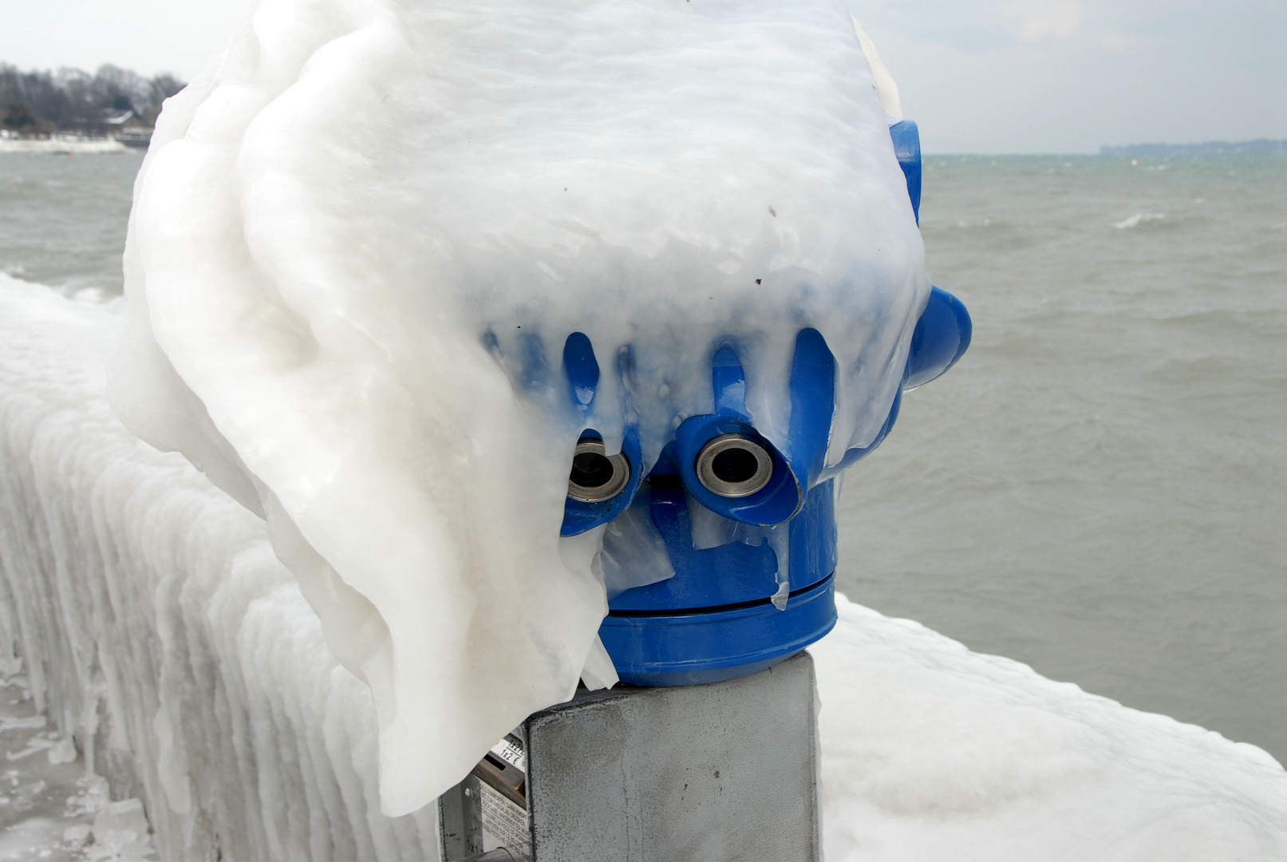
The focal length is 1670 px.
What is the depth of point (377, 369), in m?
0.894
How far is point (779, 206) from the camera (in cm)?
94.3
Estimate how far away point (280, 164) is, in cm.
90.9
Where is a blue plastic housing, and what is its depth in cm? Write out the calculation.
Location: (758, 523)
Edge pixels: (635, 681), (917, 129)
Apparent size = √((917 - 635)² + (681 - 129)²) = 620 px
True size ≈ 38.0 cm
Depth = focal length × true size / apparent size = 1670 × 38.0 / 620 = 102.4 cm
